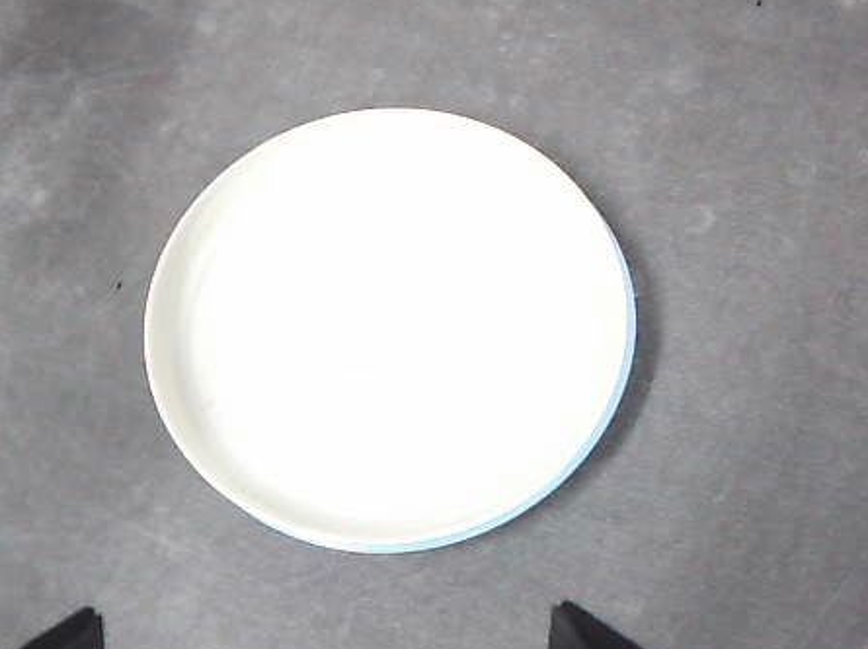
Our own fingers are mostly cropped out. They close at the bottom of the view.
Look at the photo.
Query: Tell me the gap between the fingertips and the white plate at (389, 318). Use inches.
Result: 11.3 in
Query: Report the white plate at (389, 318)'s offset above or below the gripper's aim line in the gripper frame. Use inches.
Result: 1.1 in down
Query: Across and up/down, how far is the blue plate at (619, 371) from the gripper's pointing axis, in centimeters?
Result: 11.5 cm right, 3.3 cm down
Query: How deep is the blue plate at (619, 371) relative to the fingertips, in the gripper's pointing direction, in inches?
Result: 8.9 in
